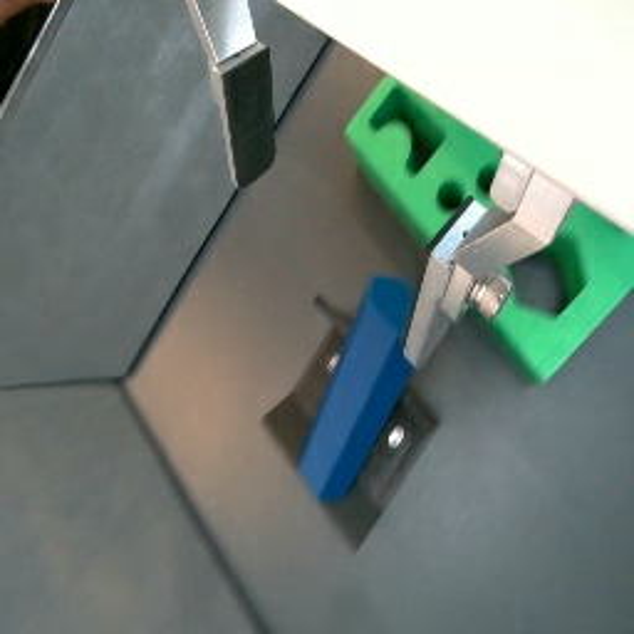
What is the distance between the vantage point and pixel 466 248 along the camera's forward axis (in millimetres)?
106

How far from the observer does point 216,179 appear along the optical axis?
1.418 ft

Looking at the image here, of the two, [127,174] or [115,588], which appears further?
[127,174]

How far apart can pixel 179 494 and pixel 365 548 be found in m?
0.207

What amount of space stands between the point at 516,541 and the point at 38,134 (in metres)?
0.525

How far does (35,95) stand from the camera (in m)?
0.378

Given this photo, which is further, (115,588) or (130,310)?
(130,310)

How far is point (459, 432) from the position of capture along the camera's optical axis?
335mm

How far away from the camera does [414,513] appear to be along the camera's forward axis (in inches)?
13.35

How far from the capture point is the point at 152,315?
0.453m

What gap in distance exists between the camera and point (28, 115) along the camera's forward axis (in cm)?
38.1

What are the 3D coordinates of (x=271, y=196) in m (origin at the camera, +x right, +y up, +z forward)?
(-0.043, 0.100, 0.431)

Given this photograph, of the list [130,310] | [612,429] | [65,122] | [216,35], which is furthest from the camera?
[130,310]

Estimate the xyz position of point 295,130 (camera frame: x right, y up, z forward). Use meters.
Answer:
(-0.016, 0.157, 0.430)

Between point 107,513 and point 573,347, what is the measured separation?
43.2 centimetres

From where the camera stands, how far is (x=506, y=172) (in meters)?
0.098

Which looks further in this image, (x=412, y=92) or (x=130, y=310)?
(x=130, y=310)

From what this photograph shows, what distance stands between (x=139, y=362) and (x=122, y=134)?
196 mm

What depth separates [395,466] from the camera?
343mm

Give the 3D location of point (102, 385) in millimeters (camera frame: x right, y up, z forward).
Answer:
(-251, -62, 465)

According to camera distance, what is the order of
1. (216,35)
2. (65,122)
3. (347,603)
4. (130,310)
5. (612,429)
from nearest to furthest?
(216,35) → (612,429) → (347,603) → (65,122) → (130,310)

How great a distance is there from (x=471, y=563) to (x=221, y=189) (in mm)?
370

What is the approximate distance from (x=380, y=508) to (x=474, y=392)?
113 mm
